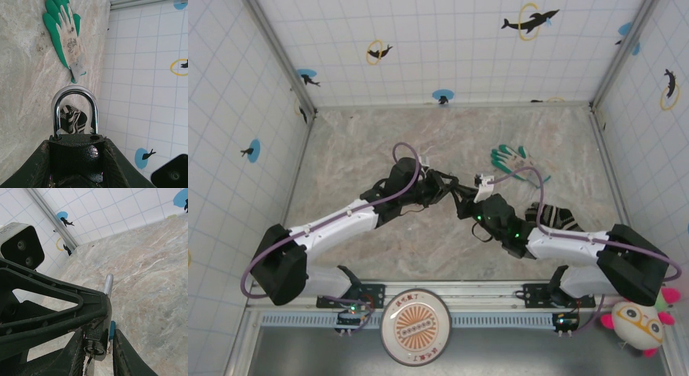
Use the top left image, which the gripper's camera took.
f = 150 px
**Along the gripper's pointing direction, would the silver shackle located at (74,91) lie beyond a 0.03 m advance?**
No

**Hand frame: the silver shackle located at (74,91)'s up/down offset from the tool axis? In m, please.**
0.03 up

